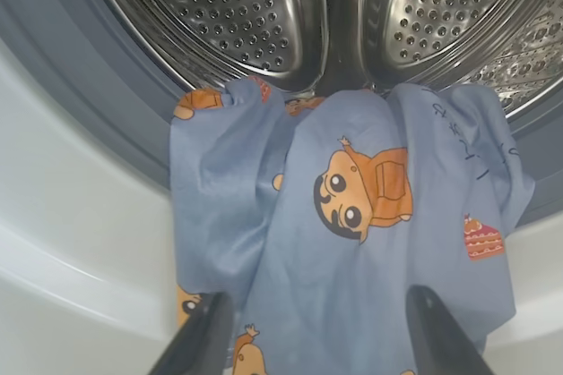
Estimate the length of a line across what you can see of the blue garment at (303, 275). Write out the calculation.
Actual span ≈ 14.1 cm
Edges: (177, 279), (507, 270)
Span in pixels = √((507 − 177)² + (279 − 270)²) = 330 px
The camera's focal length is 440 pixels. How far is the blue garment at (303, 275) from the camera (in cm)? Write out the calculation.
Distance = focal length × actual span ÷ span in pixels = 440 × 14.1 ÷ 330 = 18.8 cm
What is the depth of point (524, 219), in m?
0.222
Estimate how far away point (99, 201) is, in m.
0.190
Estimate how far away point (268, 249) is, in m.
0.182
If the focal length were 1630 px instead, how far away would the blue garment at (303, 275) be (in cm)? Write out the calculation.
Distance = focal length × actual span ÷ span in pixels = 1630 × 14.1 ÷ 330 = 69.6 cm
